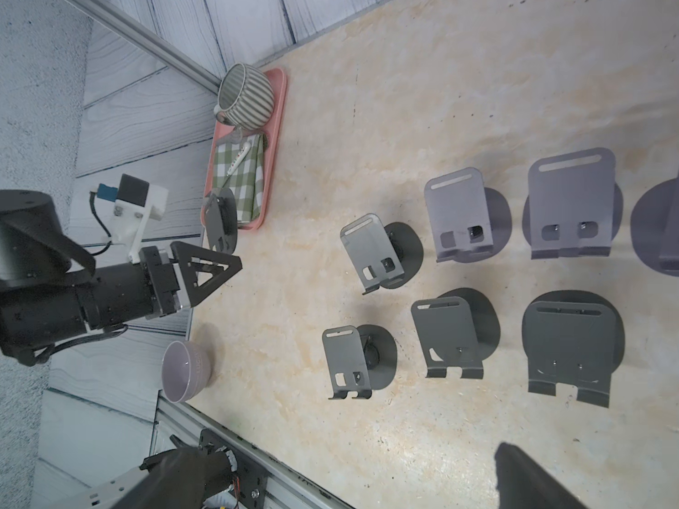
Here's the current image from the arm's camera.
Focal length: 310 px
Say whether point (477, 24) sits closer to the lens than point (561, 49) does. True or false?
false
Camera distance of point (457, 342)? Reply in plain English.
In camera coordinates, point (457, 342) has a depth of 300 mm.
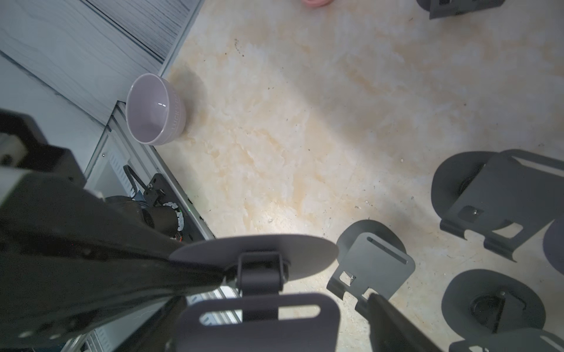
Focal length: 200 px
Say whether point (373, 229) sits closer to the lens than point (106, 117) does. True or false?
true
Camera distance of point (165, 313)? Reply in plain English.
In camera coordinates, point (165, 313) has a depth of 78 mm.
